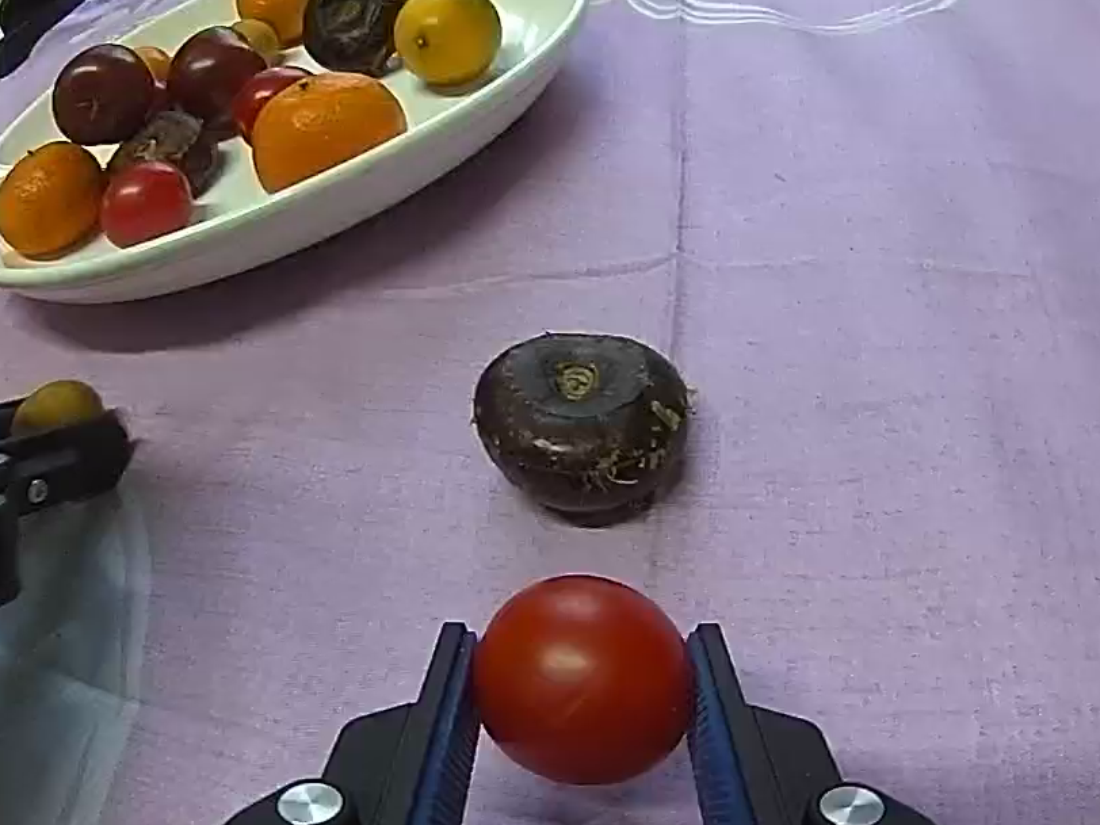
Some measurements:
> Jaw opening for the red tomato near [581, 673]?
Probably around 2.9 cm.
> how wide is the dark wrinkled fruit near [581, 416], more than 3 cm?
Yes.
